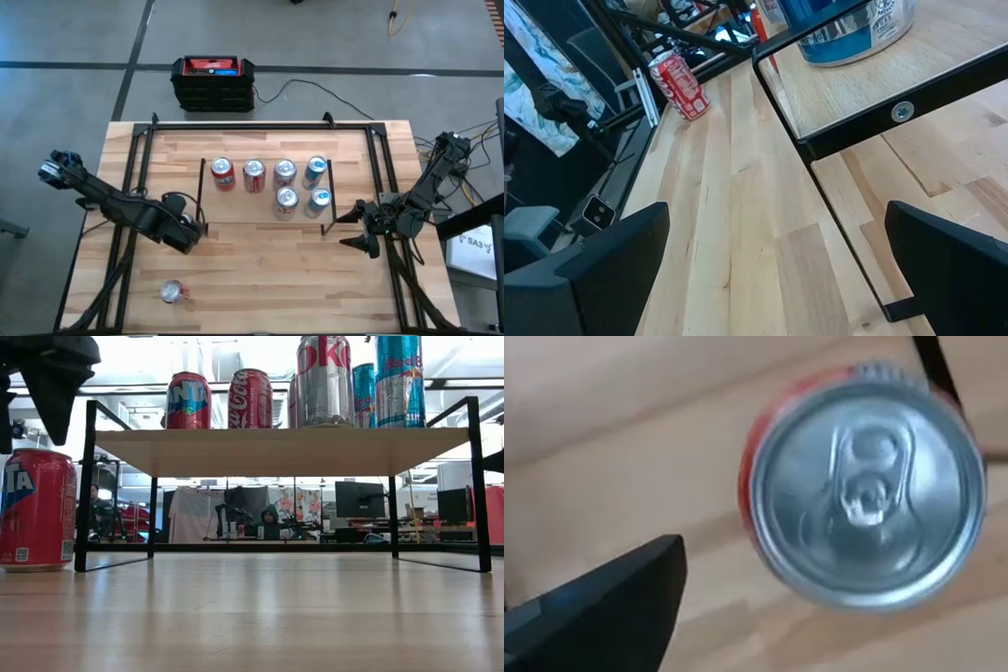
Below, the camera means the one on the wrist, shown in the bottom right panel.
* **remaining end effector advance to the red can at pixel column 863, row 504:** 5 millimeters
